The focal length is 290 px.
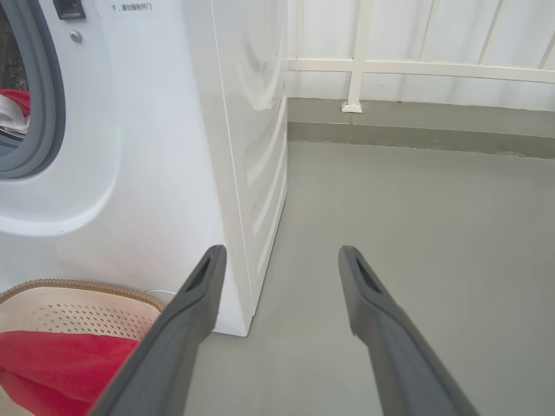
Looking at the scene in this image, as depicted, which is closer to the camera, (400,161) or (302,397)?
(302,397)

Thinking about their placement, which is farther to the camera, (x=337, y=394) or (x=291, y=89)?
(x=291, y=89)

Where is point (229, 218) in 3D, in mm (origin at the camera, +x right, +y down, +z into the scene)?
(-51, 12, 301)

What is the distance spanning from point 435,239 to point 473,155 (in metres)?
0.462

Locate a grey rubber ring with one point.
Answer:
(51, 116)

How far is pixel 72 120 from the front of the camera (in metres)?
0.257

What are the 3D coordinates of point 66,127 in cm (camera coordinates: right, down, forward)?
(-20.3, -7.7, 26.4)

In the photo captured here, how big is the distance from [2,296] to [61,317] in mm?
89

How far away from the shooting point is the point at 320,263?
59.3cm

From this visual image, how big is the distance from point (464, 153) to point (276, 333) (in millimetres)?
846

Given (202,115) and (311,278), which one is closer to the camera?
(202,115)

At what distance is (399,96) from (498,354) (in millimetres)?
939

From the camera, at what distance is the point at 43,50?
0.216 m

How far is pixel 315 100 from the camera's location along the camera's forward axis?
3.604ft

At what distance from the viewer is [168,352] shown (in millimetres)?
61

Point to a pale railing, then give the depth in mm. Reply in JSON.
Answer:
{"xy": [423, 66], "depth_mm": 917}

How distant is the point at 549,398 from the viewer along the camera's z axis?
0.387 m

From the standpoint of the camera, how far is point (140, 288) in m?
0.403

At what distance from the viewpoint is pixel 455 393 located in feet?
0.181

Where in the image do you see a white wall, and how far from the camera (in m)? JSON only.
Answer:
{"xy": [481, 29], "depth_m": 0.869}
